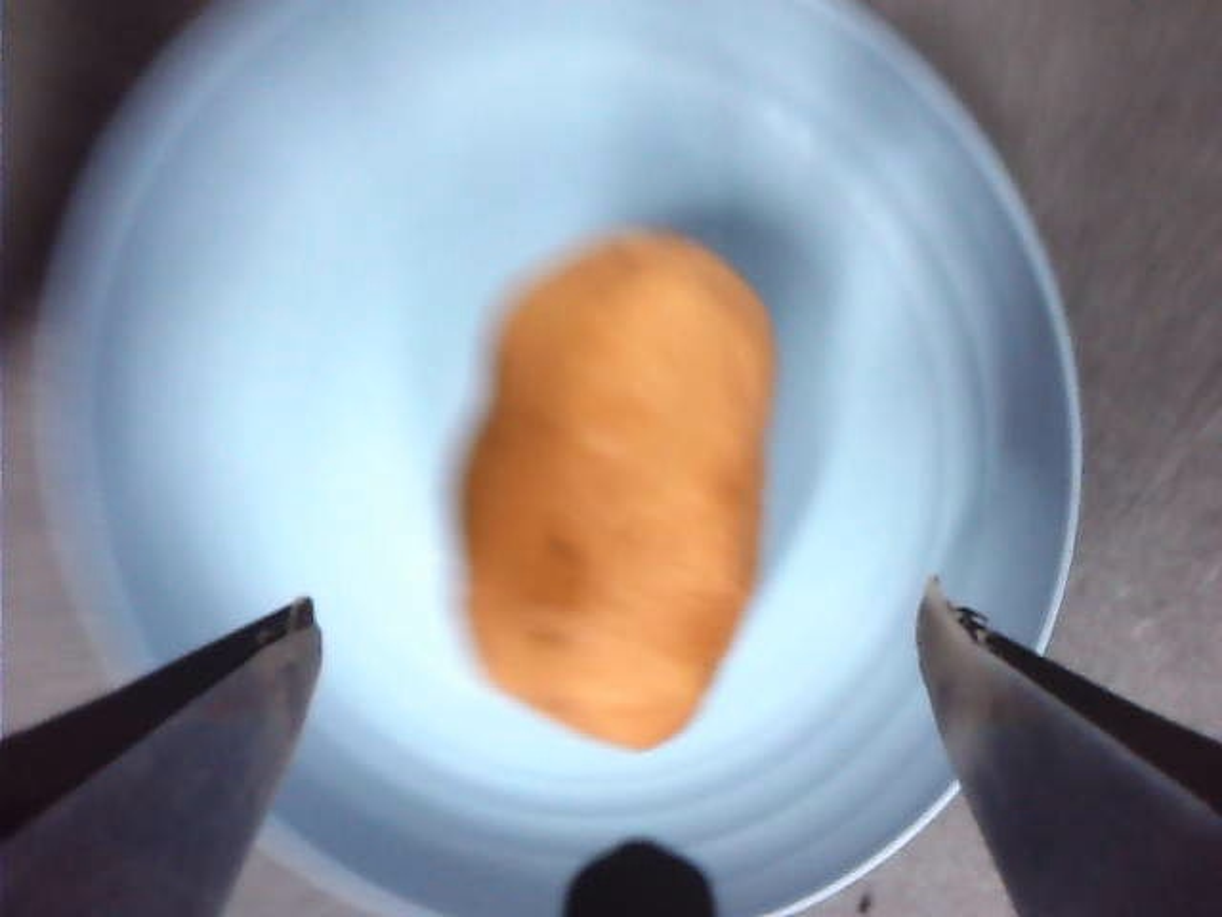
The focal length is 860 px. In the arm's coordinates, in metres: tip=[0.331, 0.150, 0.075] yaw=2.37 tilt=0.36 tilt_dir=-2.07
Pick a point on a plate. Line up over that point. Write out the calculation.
Plate: at (191, 383)
Where the gripper would land: (631, 607)
Offset right in the picture ≈ -0.099 m
Offset up in the picture ≈ 0.039 m
Picture right, in the arm's axes = (cos(yaw), sin(yaw)) = (cos(2.37), sin(2.37)) = (-0.717, 0.697)
Picture up, in the arm's axes = (-sin(yaw), cos(yaw)) = (-0.697, -0.717)
Move = offset right × picture right + offset up × picture up = -0.099 × (-0.717, 0.697) + 0.039 × (-0.697, -0.717) = (0.044, -0.097) m
Goal = tip + move = (0.331, 0.150) + (0.044, -0.097) = (0.375, 0.053) m
Length of the move = √(0.044² + (-0.097)²) = 0.107 m
Lined up before moving (within 0.02 m)? 0.107 ≥ 0.02, so no
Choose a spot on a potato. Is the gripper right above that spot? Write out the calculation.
Potato: at (617, 486)
Where the gripper would land: (631, 607)
Offset right in the picture ≈ -0.003 m
Offset up in the picture ≈ 0.021 m
Picture right, in the arm's axes = (cos(yaw), sin(yaw)) = (cos(2.37), sin(2.37)) = (-0.717, 0.697)
Picture up, in the arm's axes = (-sin(yaw), cos(yaw)) = (-0.697, -0.717)
Move = offset right × picture right + offset up × picture up = -0.003 × (-0.717, 0.697) + 0.021 × (-0.697, -0.717) = (-0.012, -0.017) m
Goal = tip + move = (0.331, 0.150) + (-0.012, -0.017) = (0.319, 0.133) m
Length of the move = √((-0.012)² + (-0.017)²) = 0.021 m
Lined up (within 0.02 m)? 0.021 ≥ 0.02, so no
